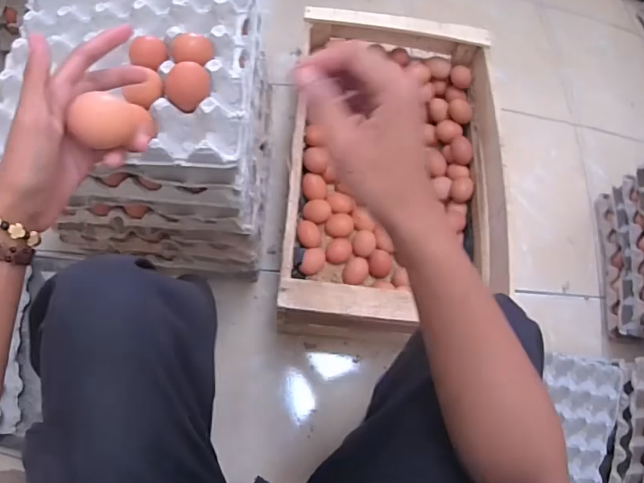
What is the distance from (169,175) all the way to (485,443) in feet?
1.259

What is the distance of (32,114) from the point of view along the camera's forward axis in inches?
9.95

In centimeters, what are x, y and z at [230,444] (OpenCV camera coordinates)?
(-13.5, 32.7, 74.2)

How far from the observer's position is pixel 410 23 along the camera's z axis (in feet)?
2.755

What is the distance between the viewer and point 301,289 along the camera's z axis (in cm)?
65.2

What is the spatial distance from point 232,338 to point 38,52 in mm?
617

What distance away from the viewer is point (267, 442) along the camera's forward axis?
75.4 centimetres

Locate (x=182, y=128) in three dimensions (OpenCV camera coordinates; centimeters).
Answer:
(-13.4, -11.3, 46.6)

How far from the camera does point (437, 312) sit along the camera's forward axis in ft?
1.071

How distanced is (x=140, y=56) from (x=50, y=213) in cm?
23.1

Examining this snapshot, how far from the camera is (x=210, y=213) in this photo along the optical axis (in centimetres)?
56.1

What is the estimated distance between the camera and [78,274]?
0.345 meters

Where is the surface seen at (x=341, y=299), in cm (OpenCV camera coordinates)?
(2.7, 7.5, 64.3)

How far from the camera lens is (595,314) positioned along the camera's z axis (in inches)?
36.12

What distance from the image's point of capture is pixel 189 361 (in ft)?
1.309
